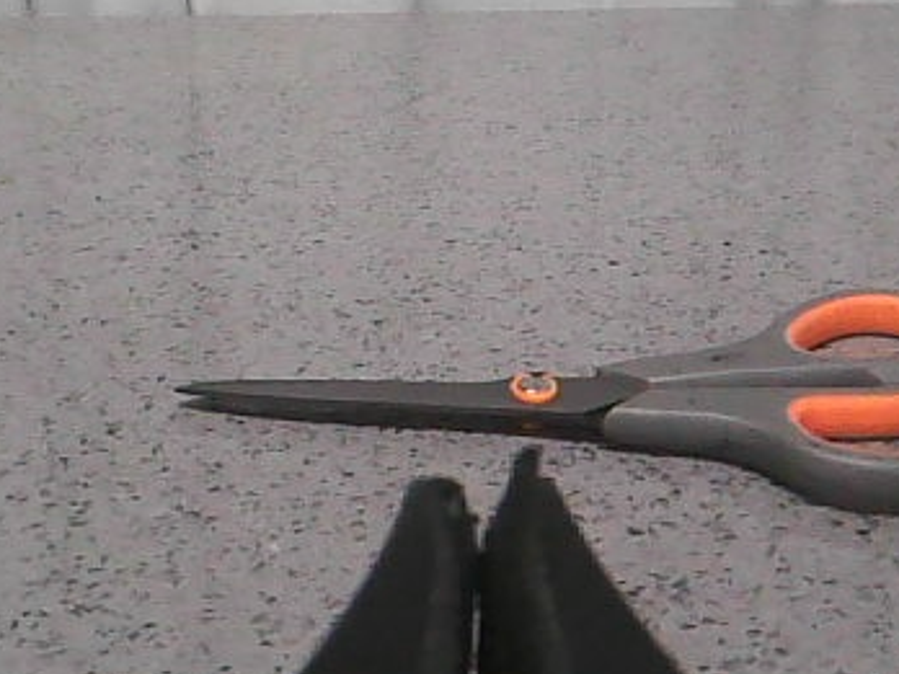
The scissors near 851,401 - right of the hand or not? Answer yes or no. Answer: Yes
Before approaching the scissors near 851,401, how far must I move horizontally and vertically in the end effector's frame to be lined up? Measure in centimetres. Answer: Right by 8.4cm, down by 6.7cm
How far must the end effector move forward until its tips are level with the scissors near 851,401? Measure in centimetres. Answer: 15.0cm
